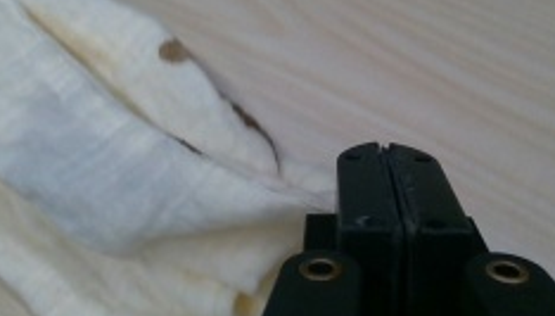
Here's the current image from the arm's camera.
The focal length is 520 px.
Estimate how far from the lens point column 124, row 8 is.
=> 196 millimetres
Depth-wise, how much farther is point column 534, row 29 than point column 385, row 298?
=> 129 millimetres
does point column 383, row 32 sit closer to the lens than point column 480, row 267 does
Reply YES or NO.
=> NO
